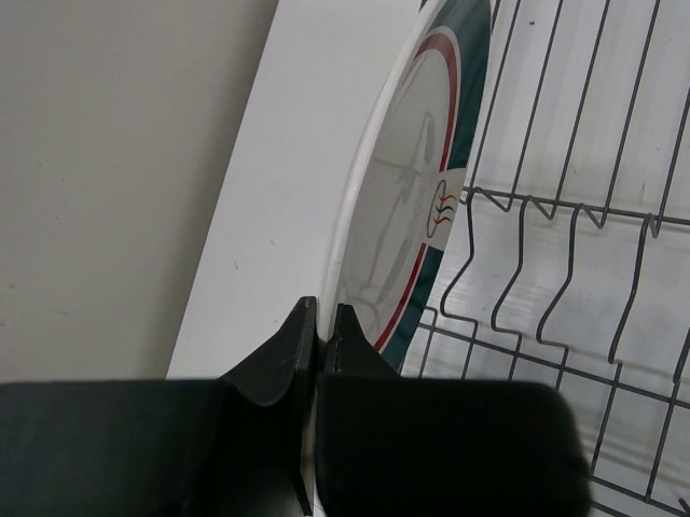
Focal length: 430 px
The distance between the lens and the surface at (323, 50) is 16 inches.
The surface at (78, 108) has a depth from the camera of 13 inches.
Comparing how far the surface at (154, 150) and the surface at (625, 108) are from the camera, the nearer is the surface at (625, 108).
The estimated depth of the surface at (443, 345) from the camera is 13 inches.
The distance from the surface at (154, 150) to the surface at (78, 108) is 3 inches.
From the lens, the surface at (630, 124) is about 12 inches away.
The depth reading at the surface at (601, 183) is 12 inches.
